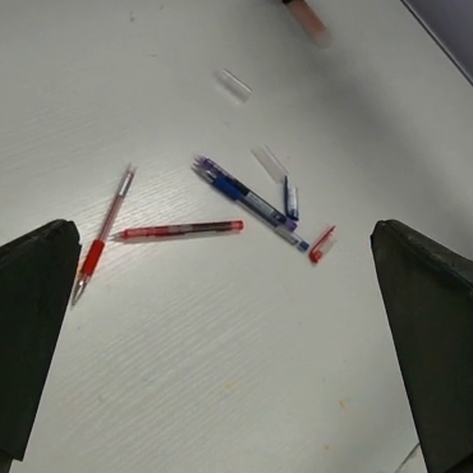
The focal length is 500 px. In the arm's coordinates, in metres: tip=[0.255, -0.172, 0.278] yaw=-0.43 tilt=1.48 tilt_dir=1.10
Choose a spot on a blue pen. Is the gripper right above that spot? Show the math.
Blue pen: at (216, 179)
Spot straight below the gripper: (91, 389)
Error right in the image ≈ 0.086 m
Error up in the image ≈ 0.192 m
Image right, in the arm's axes = (cos(yaw), sin(yaw)) = (cos(-0.43), sin(-0.43)) = (0.909, -0.417)
Image up, in the arm's axes = (-sin(yaw), cos(yaw)) = (0.417, 0.909)
Move = error right × image right + error up × image up = 0.086 × (0.909, -0.417) + 0.192 × (0.417, 0.909) = (0.158, 0.139) m
New position = tip + move = (0.255, -0.172) + (0.158, 0.139) = (0.413, -0.033) m
Distance to move = √(0.158² + 0.139²) = 0.210 m
Lined up (within 0.02 m)? 0.210 ≥ 0.02, so no
